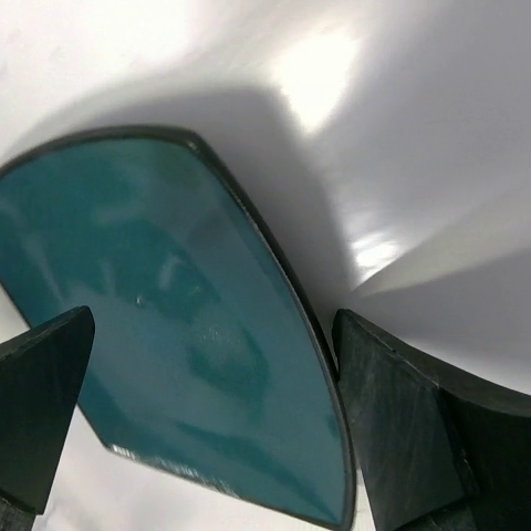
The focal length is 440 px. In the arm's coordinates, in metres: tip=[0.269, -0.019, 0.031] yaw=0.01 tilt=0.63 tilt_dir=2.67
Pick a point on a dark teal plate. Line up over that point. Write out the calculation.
Dark teal plate: pixel (126, 221)
Spot straight below the gripper: (226, 303)
Gap right in the picture ≈ -0.044 m
Gap up in the picture ≈ 0.021 m
Picture right, in the arm's axes = (cos(yaw), sin(yaw)) = (cos(0.01), sin(0.01)) = (1.000, 0.010)
Picture up, in the arm's axes = (-sin(yaw), cos(yaw)) = (-0.010, 1.000)
Move = gap right * picture right + gap up * picture up = -0.044 * (1.000, 0.010) + 0.021 * (-0.010, 1.000) = (-0.044, 0.021) m
New position = tip + move = (0.269, -0.019) + (-0.044, 0.021) = (0.225, 0.002) m
Distance to move = sqrt((-0.044)^2 + 0.021^2) = 0.049 m
Lined up before the move (within 0.02 m)? 0.049 >= 0.02, so no
